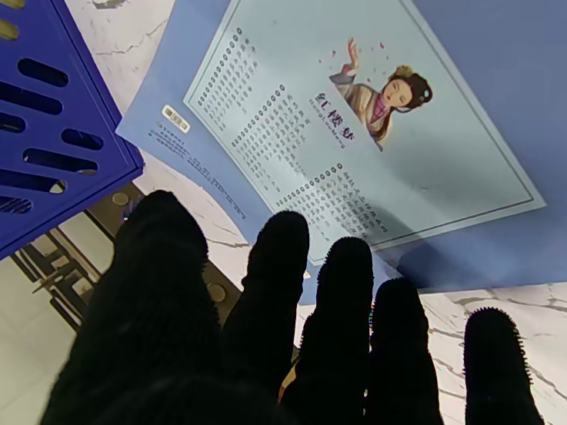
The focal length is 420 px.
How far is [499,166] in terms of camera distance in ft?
0.373

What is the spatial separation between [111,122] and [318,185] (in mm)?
187

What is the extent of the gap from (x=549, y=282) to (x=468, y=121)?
59 mm

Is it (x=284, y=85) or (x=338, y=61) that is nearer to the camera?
(x=338, y=61)

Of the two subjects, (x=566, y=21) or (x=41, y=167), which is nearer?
(x=566, y=21)

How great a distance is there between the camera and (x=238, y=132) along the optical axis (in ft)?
0.654

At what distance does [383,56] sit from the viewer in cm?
12.0

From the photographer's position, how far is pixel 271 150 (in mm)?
189

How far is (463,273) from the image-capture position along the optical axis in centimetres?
15.0

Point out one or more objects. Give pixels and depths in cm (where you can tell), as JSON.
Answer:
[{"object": "barcode sticker", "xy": [177, 119]}, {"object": "blue book", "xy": [470, 113], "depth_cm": 11.1}]

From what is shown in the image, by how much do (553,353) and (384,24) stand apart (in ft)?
0.418

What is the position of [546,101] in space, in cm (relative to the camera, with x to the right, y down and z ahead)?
(6.3, -2.7, 9.4)

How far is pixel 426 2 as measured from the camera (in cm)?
10.2

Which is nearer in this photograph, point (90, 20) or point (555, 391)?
point (555, 391)

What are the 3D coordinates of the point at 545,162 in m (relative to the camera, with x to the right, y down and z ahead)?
(0.069, -0.013, 0.103)

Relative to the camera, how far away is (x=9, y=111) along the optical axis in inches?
10.39

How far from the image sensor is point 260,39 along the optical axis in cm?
15.3
